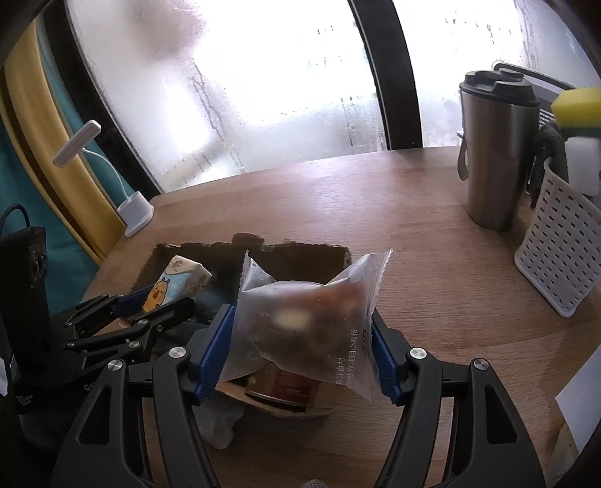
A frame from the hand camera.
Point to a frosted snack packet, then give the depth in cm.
<300, 319>, 9.9 centimeters
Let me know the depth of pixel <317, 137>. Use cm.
About 47.1 centimeters
